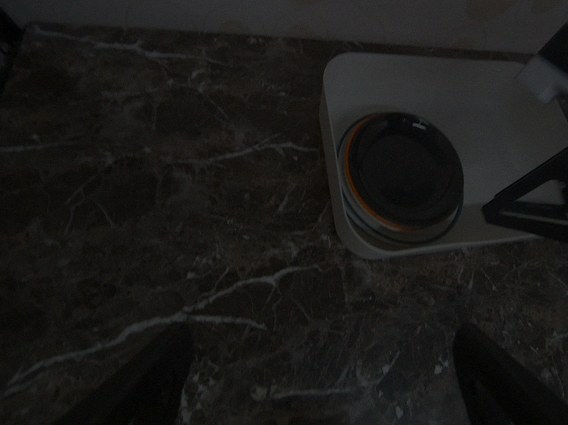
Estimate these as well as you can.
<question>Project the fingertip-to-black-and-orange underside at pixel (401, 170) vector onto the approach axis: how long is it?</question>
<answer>25.5 centimetres</answer>
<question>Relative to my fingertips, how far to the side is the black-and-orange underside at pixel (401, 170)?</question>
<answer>right by 10.7 centimetres</answer>
